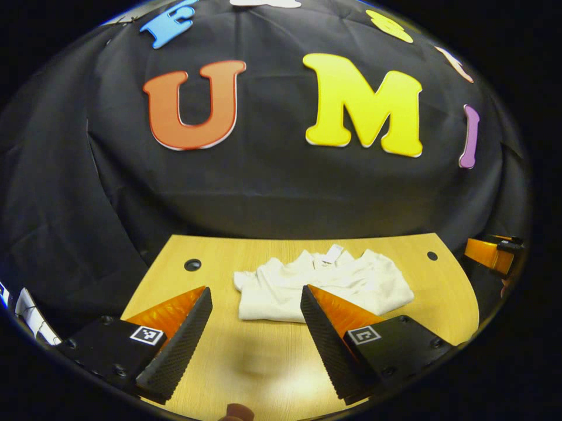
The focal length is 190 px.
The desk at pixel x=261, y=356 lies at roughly 28.8 cm from the camera.
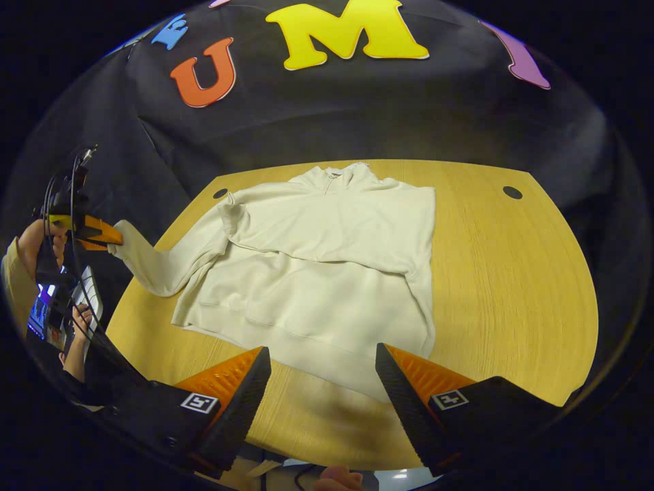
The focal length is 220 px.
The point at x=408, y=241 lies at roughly 34.3 cm from the camera.
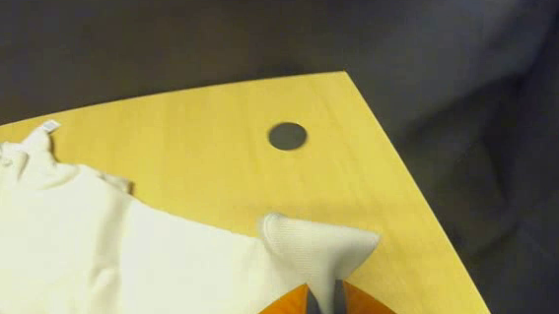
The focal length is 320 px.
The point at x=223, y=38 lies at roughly 44.2 cm from the camera.
